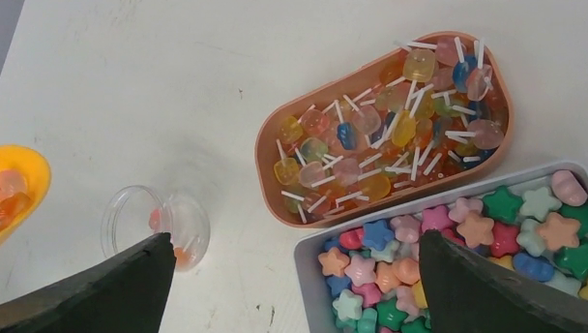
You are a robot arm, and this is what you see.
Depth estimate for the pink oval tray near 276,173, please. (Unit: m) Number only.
0.351
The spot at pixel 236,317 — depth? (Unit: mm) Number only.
380
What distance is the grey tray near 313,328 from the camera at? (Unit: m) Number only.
0.283
